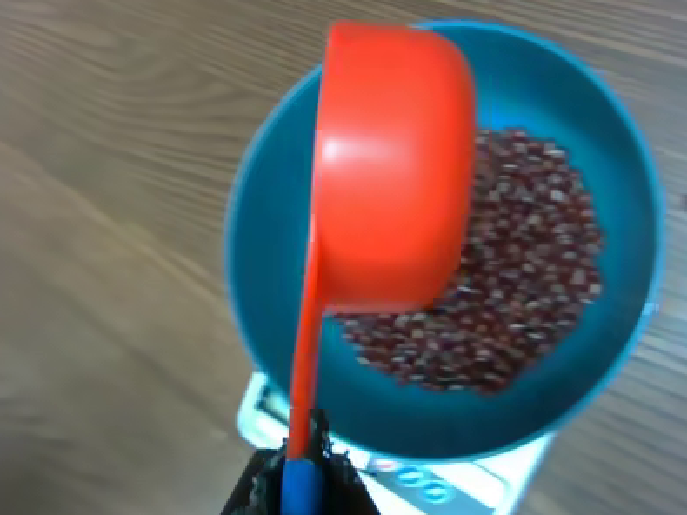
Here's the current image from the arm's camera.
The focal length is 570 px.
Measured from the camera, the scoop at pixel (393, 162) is 10 centimetres away.
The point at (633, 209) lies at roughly 21 centimetres from the camera.
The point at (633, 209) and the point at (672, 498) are 14 centimetres apart.
